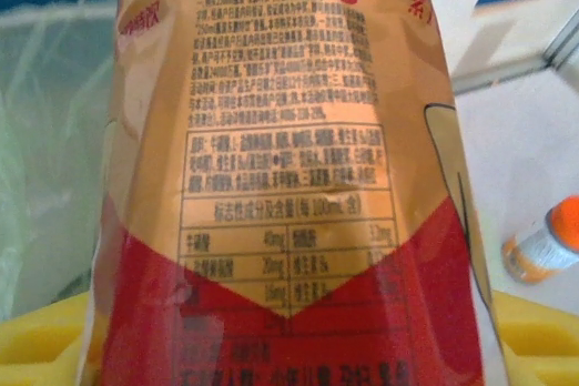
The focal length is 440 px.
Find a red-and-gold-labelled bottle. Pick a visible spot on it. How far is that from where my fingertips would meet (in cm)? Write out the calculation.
Where the fingertips would meet: pixel (294, 299), depth ≈ 9.4 cm
Red-and-gold-labelled bottle: pixel (286, 150), depth ≈ 5.6 cm
Forward = object depth − fingertip depth = 5.6 − 9.4 = -3.8 cm
Right of the fingertips ≈ -0.2 cm
Down from the fingertips ≈ -3.3 cm
Total distance = √(forward² + right² + down²) = √((-3.8)² + (-0.2)² + (-3.3)²) = 5.0 cm
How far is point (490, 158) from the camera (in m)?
0.578
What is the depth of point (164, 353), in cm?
5.0
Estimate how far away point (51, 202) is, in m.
0.270
